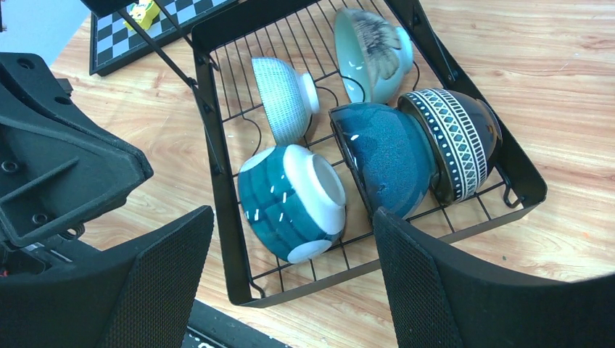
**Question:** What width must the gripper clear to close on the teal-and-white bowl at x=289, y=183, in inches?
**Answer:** 3.5 in.

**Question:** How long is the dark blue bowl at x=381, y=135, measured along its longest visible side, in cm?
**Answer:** 10.0 cm.

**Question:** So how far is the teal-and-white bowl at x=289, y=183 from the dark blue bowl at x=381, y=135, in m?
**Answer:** 0.083 m.

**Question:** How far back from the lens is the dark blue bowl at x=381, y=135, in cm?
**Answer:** 24.8 cm.

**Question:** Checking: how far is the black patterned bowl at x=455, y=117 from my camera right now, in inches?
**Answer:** 9.6 in.

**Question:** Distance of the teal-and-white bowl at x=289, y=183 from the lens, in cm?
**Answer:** 25.5 cm.

